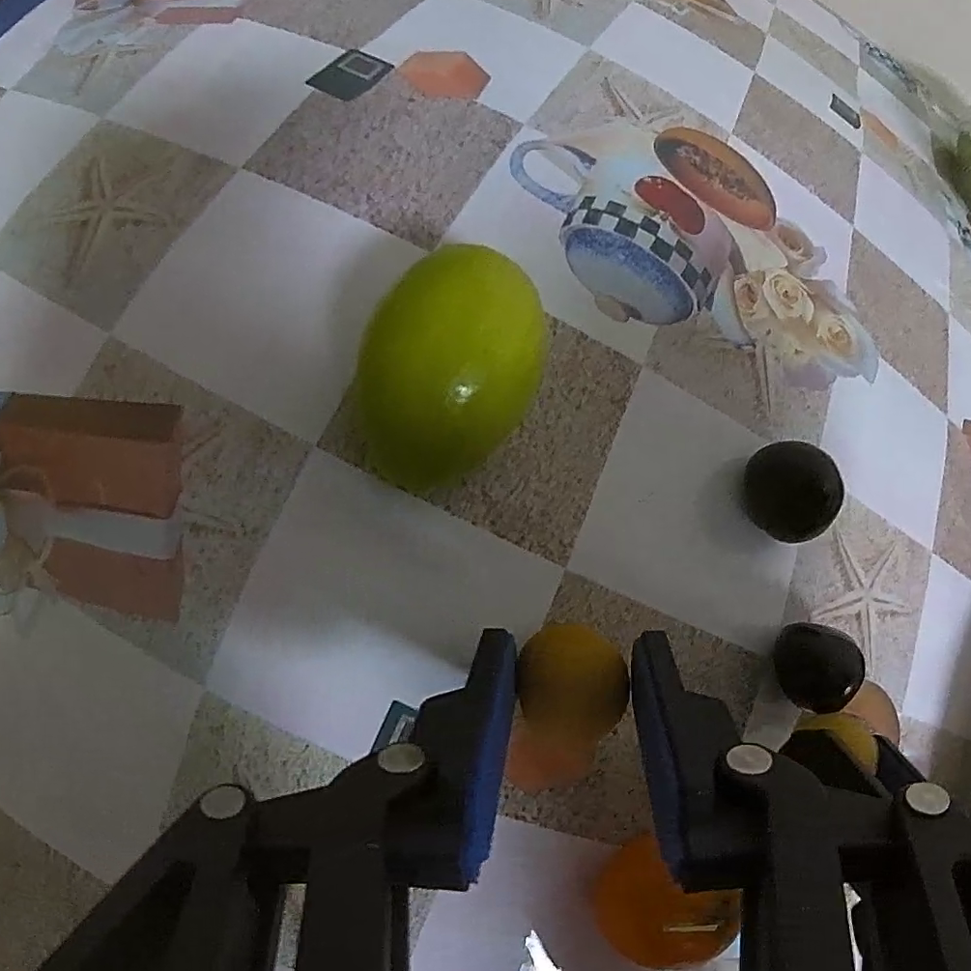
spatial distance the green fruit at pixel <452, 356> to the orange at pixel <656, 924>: 13 cm
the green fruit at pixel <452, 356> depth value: 11 cm
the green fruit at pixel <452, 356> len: 5 cm
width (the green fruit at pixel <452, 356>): 4 cm
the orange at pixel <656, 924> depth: 10 cm
